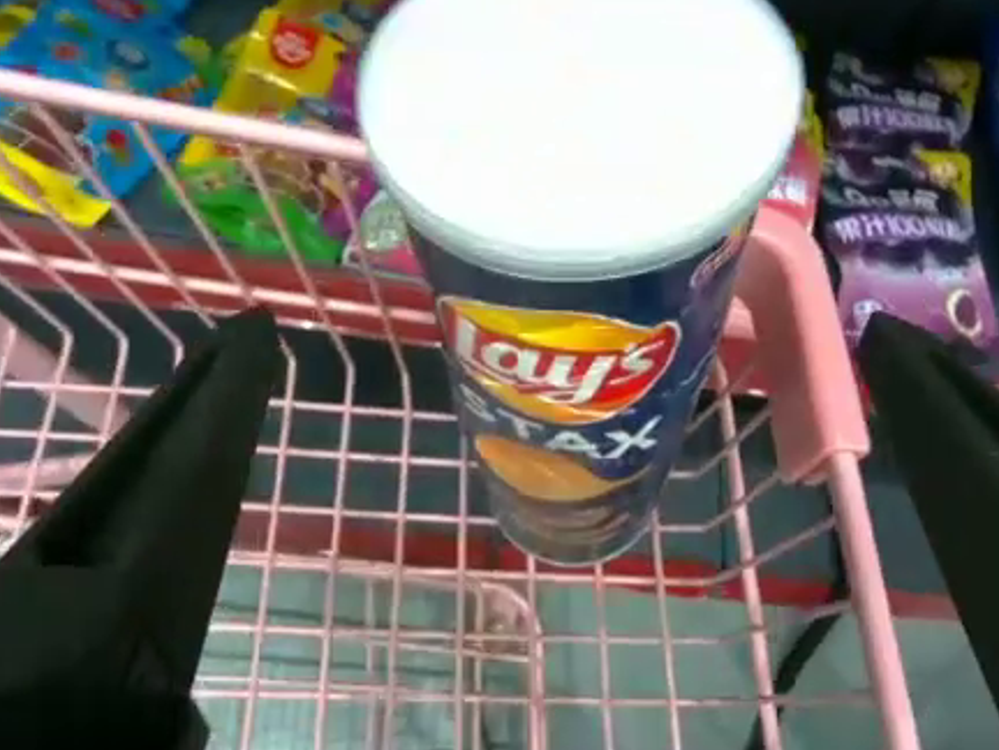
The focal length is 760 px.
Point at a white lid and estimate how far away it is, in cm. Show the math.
Pixel: (581, 86)
Endpoints: (359, 109), (798, 109)
Span in the image = 798 - 359 = 439 px
Physical span ≈ 7.0 cm
Depth = focal length * physical span / span in the image = 760 * 7.0 / 439 = 12.1 cm
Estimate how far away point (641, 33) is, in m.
0.126
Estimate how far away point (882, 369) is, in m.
0.116
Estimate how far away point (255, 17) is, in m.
0.536
